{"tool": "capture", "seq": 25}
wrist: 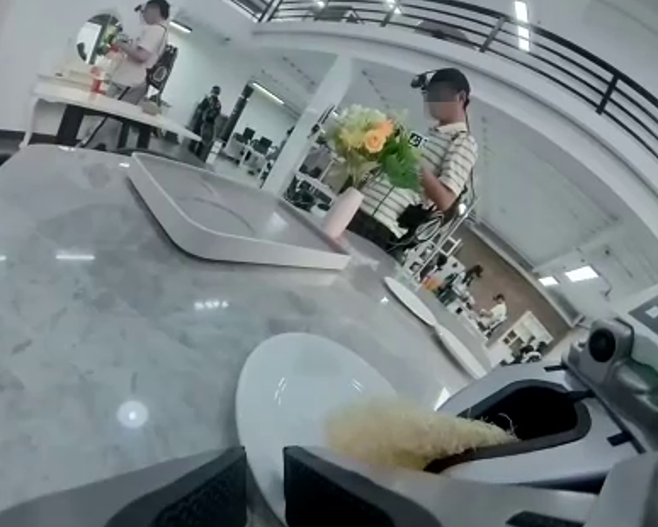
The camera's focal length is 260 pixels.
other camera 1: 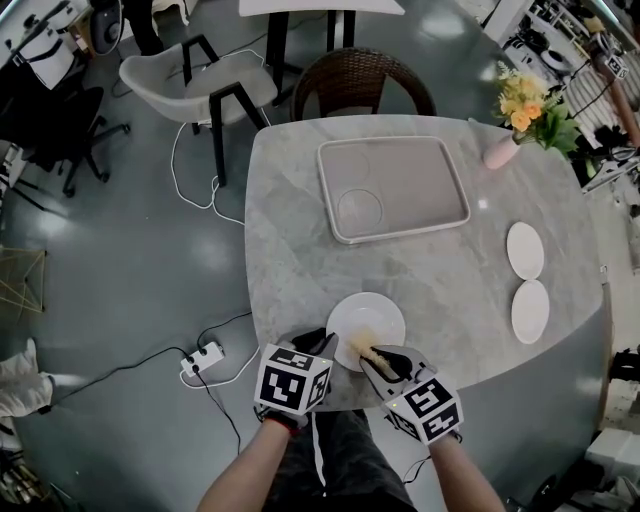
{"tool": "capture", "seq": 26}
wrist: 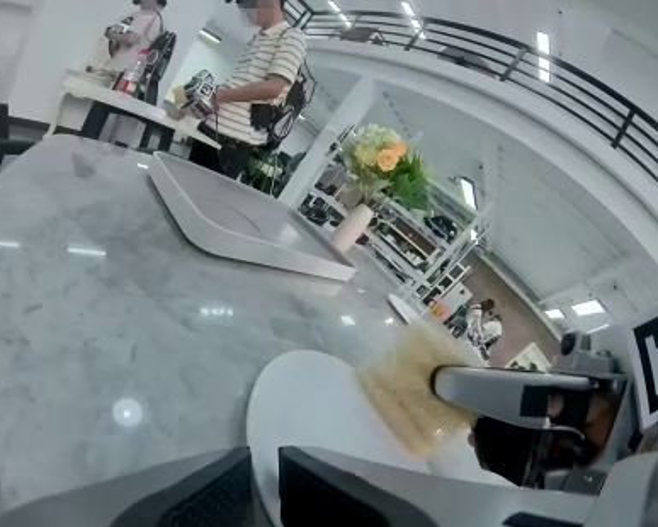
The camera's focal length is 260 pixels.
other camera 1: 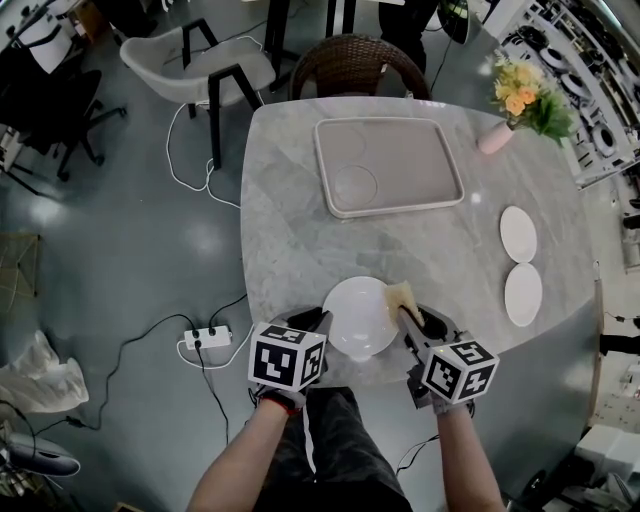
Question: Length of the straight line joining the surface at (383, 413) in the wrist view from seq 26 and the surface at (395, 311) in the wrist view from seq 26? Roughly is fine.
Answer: 374 millimetres

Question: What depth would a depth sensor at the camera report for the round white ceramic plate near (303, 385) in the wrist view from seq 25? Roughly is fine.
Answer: 152 millimetres

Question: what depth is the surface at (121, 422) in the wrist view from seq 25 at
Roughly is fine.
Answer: 66 millimetres

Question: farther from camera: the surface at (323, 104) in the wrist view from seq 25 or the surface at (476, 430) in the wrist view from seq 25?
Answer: the surface at (323, 104) in the wrist view from seq 25

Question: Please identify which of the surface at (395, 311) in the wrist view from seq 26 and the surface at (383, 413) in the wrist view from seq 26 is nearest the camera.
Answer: the surface at (383, 413) in the wrist view from seq 26

